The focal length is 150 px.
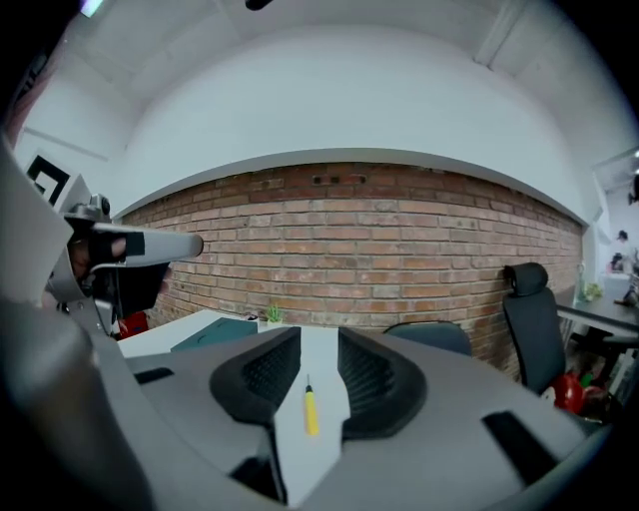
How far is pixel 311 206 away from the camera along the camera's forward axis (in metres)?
0.601

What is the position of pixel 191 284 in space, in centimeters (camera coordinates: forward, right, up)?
(68.7, -72.0, -18.2)

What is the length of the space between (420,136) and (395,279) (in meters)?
0.561

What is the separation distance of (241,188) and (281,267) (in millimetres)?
438

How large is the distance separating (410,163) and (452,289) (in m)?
0.554

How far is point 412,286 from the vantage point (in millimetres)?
535

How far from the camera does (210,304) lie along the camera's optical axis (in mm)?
664

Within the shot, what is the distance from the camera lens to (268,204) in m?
0.627

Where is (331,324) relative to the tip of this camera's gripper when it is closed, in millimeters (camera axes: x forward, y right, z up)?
(470, 59, -242)

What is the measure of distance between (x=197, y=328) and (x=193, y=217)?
0.602 metres

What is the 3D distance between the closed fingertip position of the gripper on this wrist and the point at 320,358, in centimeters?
37.5

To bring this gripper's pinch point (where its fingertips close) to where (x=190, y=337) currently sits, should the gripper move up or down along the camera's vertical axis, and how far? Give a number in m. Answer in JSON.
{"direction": "down", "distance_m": 0.180}

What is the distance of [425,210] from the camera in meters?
0.533

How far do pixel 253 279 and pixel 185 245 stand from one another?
0.558 meters

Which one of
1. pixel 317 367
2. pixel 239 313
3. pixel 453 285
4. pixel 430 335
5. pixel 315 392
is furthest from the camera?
pixel 239 313

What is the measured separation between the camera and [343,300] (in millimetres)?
573

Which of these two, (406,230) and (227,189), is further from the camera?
(227,189)

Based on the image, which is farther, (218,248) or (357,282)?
(218,248)

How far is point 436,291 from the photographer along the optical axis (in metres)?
0.519

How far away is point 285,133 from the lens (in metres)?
0.476

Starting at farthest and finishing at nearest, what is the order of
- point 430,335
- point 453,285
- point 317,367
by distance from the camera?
point 453,285
point 430,335
point 317,367

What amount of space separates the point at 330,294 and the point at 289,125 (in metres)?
0.690

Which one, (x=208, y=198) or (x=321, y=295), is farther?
(x=208, y=198)

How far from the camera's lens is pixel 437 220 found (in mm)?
525

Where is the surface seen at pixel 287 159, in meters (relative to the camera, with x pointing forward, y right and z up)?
(0.519, -0.124, 0.361)

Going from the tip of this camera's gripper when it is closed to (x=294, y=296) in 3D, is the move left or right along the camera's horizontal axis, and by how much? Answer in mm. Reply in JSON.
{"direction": "left", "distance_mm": 97}

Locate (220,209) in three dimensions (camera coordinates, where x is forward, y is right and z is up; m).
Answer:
(0.665, -0.500, 0.220)
